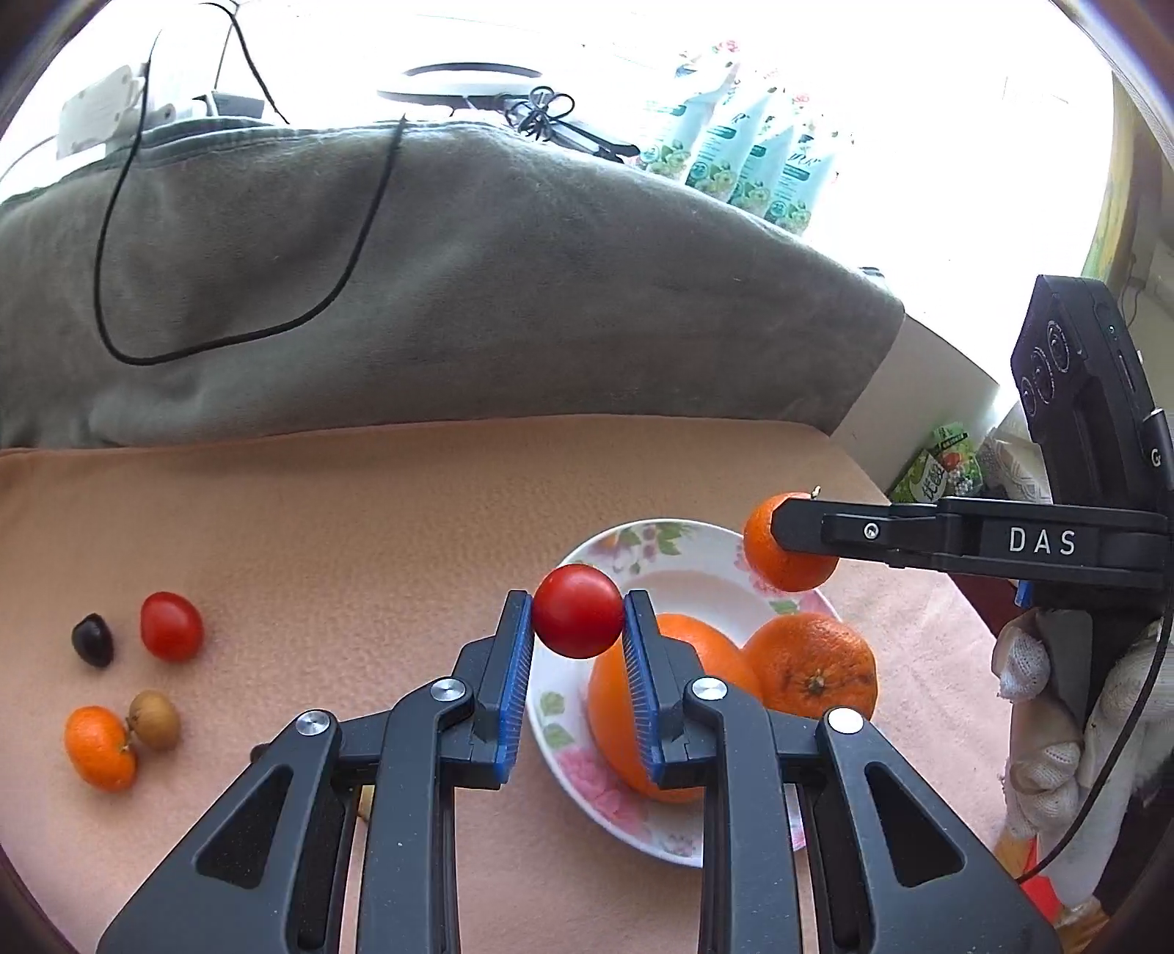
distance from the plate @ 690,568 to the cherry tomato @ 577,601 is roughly 5.6 in
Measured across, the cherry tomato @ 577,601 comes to 0.9 in.
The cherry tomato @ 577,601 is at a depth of 4.4 in.
